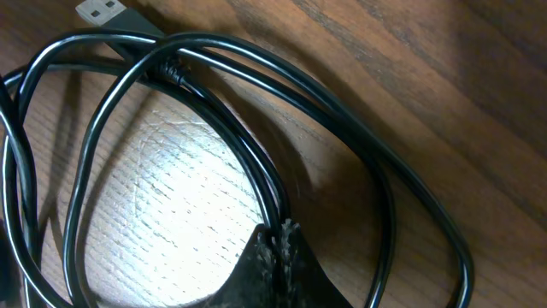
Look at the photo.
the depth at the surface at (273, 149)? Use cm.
9.7 centimeters.
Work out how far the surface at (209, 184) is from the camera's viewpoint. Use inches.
4.1 inches.
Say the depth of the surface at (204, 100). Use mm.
94 millimeters.
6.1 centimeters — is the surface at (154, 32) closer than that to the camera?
No.
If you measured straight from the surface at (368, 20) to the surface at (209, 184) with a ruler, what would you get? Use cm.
7.7 centimeters.
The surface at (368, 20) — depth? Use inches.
3.4 inches.
